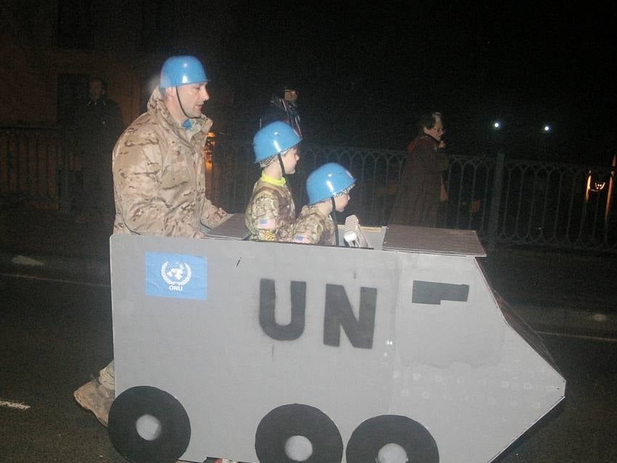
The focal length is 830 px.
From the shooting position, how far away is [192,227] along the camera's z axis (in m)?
4.70

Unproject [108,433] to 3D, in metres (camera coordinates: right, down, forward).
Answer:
(-1.10, 1.12, 4.49)

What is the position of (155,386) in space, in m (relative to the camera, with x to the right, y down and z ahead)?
(-0.80, 0.81, 4.27)

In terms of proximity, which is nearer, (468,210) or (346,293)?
(346,293)

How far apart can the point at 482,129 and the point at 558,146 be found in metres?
3.35

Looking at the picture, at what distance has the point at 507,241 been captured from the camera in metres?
12.0

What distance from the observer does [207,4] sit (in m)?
34.0

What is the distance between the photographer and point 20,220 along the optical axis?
12.4 metres

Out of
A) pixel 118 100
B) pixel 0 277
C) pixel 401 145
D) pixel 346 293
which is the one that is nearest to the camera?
pixel 346 293

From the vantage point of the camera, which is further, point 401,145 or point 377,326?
point 401,145

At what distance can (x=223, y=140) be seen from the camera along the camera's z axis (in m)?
12.5

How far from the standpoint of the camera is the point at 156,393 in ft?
13.9

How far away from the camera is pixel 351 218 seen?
4.67 metres

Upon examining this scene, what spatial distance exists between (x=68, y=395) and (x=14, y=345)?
130 cm

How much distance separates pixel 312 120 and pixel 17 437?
26.1 meters

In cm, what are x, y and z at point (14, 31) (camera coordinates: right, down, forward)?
(-1207, -820, 3379)

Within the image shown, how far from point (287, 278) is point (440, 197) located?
5371 mm

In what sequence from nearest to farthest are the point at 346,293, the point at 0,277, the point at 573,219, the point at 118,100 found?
the point at 346,293, the point at 0,277, the point at 573,219, the point at 118,100

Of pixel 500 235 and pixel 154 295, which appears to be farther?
pixel 500 235

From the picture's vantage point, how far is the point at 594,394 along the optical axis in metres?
6.22

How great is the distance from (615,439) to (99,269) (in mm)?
6289

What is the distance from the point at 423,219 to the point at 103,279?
374cm

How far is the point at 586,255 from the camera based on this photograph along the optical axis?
12083mm
